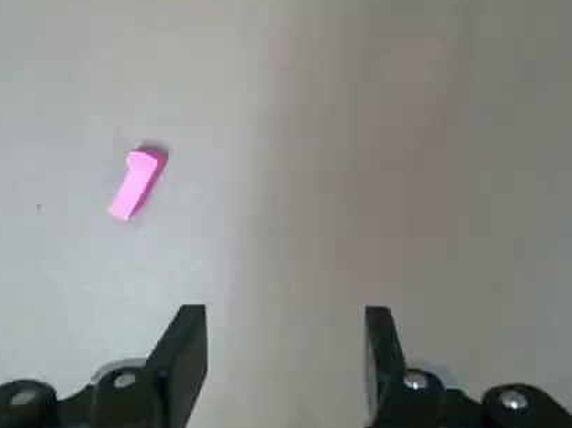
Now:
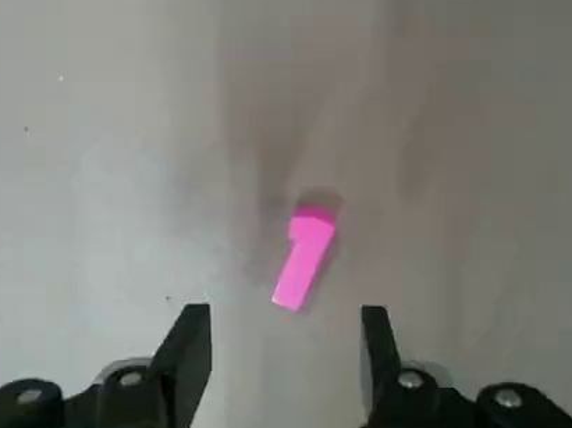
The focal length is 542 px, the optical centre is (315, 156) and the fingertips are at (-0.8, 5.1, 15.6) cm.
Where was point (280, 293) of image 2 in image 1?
[115, 205]
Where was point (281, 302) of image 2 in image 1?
[116, 212]
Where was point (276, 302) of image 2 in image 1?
[111, 212]
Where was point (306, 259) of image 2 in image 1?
[138, 182]
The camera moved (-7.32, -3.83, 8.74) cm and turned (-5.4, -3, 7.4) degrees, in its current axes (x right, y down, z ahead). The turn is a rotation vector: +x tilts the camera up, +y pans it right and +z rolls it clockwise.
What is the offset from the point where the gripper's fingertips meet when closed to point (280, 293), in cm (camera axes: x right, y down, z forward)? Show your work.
Match in image 1: (115, 205)
Lens distortion: small
With the camera's turn undone = (115, 205) rotated by (5.4, 3, -7.4) degrees = (152, 176)
Disparity in x = 152 - 280 = -128 px
Pixels from centre = 152 - 315 = -163 px
Depth = (focal length * move right - pixels from centre * move ahead) / disparity = (542 * (-7.32) - (-163) * 8.74) / (-128) = (-3967.44 - (-1424.62)) / (-128) = -2542.82 / (-128) = 19.9 cm
Right of the camera = (x - centre x) * depth / focal length = (280 - 315) * 19.9 / 542 = -1.3 cm
Down from the camera = (y - centre y) * depth / focal length = (293 - 156) * 19.9 / 542 = 5.0 cm
Offset = (right, down, depth) - fingertips = (-1.3, 5.0, 19.9) - (-0.8, 5.1, 15.6) = (-0.5, -0.1, 4.3) cm
Would closing now pinch that exact spot? no
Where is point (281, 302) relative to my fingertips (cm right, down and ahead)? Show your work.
Match in image 1: (116, 212)
Lens distortion: small
With the camera's turn undone = (116, 212) rotated by (5.4, 3, -7.4) degrees = (154, 183)
Disparity in x = 154 - 281 = -127 px
Pixels from centre = 154 - 315 = -161 px
Depth = (focal length * move right - pixels from centre * move ahead) / disparity = (542 * (-7.32) - (-161) * 8.74) / (-127) = (-3967.44 - (-1407.14)) / (-127) = -2560.3 / (-127) = 20.2 cm
Right of the camera = (x - centre x) * depth / focal length = (281 - 315) * 20.2 / 542 = -1.3 cm
Down from the camera = (y - centre y) * depth / focal length = (302 - 156) * 20.2 / 542 = 5.4 cm
Offset = (right, down, depth) - fingertips = (-1.3, 5.4, 20.2) - (-0.8, 5.1, 15.6) = (-0.5, 0.3, 4.6) cm
Would closing now pinch that exact spot? no
